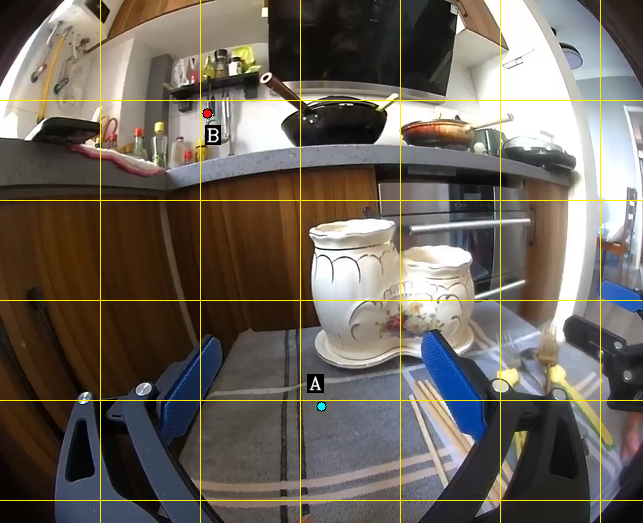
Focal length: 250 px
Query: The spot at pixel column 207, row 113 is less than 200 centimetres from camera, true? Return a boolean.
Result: true
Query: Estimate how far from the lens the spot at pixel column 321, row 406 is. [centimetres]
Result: 20.6
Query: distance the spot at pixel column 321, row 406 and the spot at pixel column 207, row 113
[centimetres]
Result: 111.1
